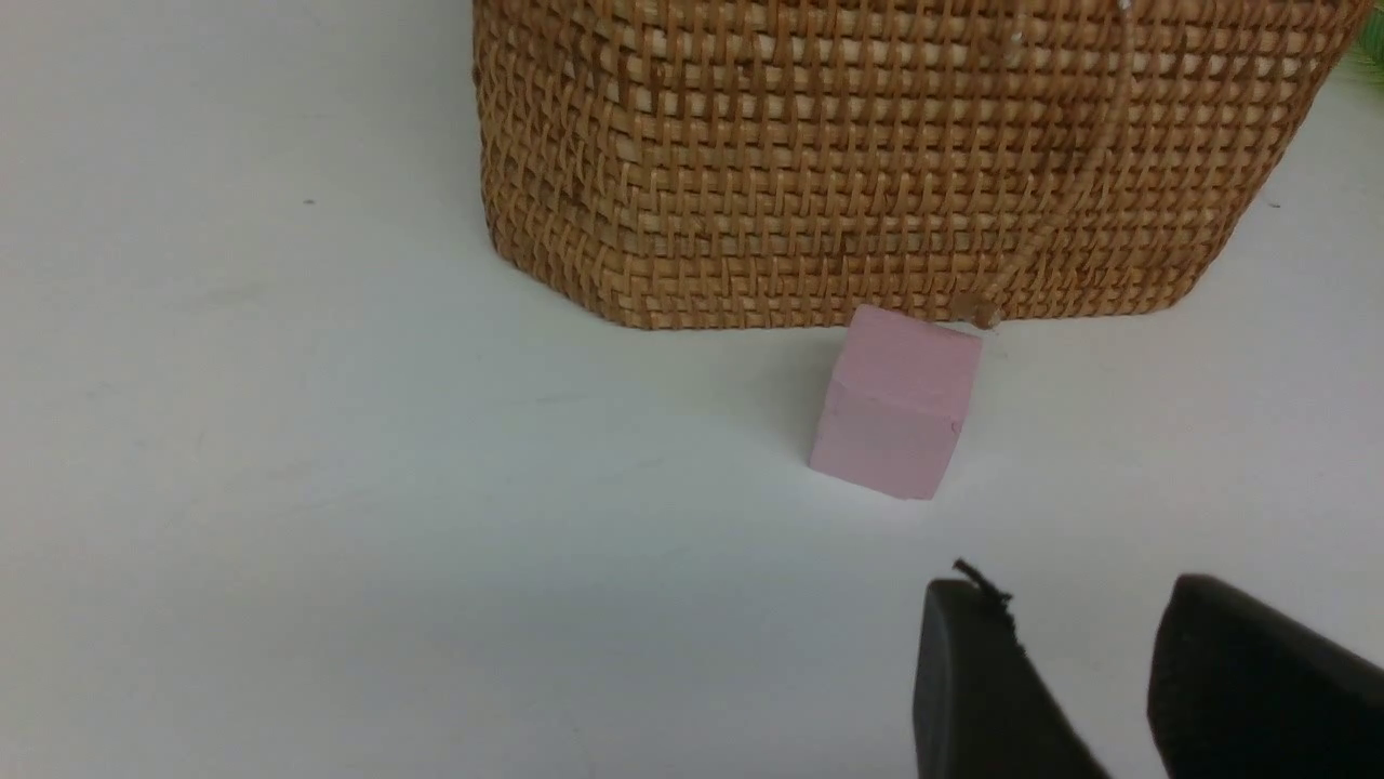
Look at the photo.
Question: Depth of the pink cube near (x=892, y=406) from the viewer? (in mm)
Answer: Roughly 244 mm

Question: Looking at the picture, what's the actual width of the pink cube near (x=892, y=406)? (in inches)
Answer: Roughly 1.3 in

